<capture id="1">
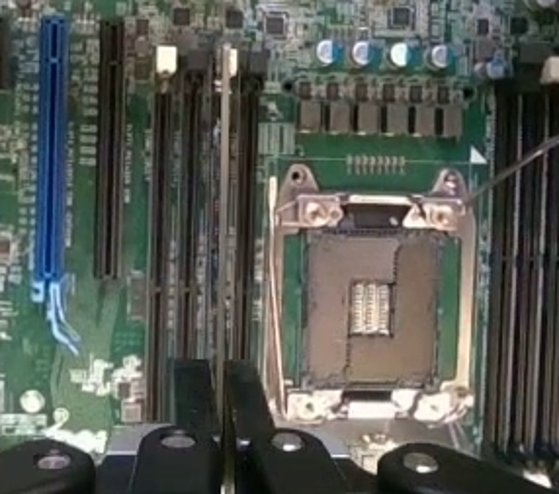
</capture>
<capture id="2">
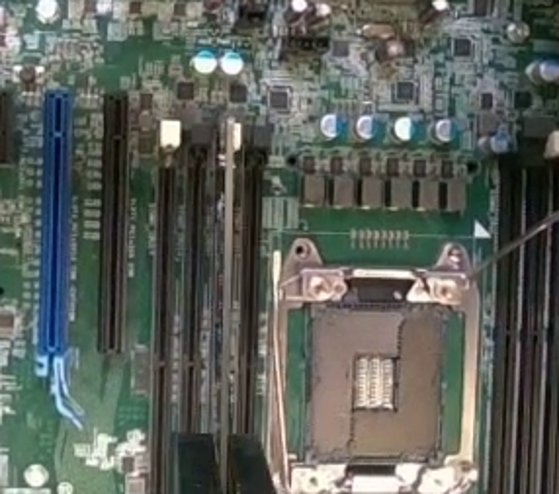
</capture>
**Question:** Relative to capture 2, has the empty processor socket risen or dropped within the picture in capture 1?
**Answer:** risen

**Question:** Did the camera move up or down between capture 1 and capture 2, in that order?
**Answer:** up

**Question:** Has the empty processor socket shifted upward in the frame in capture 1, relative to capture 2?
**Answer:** yes

